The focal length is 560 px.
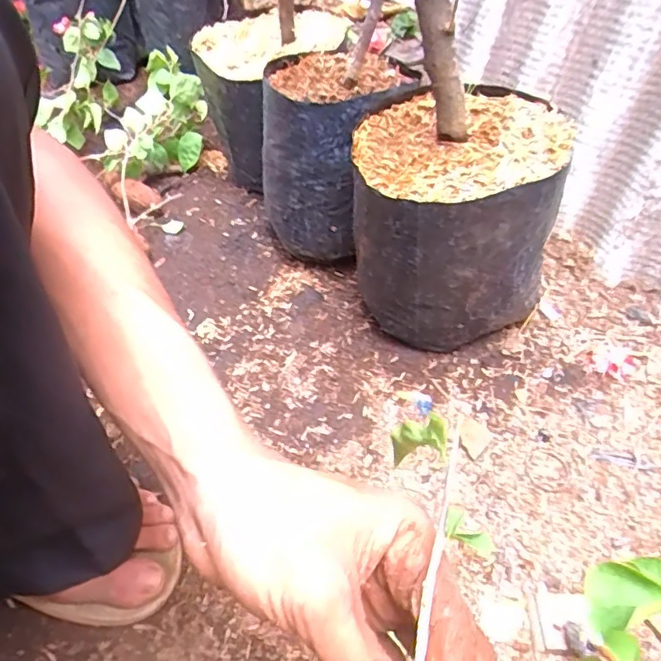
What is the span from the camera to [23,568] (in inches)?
12.69

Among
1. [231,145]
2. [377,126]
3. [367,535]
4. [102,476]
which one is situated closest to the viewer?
[367,535]

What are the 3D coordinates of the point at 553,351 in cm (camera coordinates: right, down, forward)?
(19.7, 1.8, 49.4)

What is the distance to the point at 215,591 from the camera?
1.241 feet

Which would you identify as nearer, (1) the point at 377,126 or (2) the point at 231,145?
(1) the point at 377,126

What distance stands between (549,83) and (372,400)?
34.8cm

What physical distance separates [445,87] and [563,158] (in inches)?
3.90

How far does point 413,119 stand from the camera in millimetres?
460

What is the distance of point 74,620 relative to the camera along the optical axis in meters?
0.36

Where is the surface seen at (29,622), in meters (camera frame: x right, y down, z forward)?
(-0.195, 0.189, 0.364)

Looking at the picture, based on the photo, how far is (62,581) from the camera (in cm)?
34.1

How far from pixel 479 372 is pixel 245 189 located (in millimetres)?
379

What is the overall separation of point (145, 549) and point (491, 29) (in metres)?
0.56

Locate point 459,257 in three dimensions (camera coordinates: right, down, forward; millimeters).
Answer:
(94, -53, 408)

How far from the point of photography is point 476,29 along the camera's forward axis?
1.895ft

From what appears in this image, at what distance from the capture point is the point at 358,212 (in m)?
0.42

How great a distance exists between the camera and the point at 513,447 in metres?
0.44

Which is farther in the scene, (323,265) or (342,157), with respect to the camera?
(323,265)

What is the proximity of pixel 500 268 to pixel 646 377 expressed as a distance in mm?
169

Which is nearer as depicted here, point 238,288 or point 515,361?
point 515,361

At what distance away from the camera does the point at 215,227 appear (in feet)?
2.13

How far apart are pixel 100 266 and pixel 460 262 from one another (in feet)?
0.83

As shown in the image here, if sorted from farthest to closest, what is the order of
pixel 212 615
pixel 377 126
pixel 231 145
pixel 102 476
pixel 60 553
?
pixel 231 145 → pixel 377 126 → pixel 212 615 → pixel 60 553 → pixel 102 476
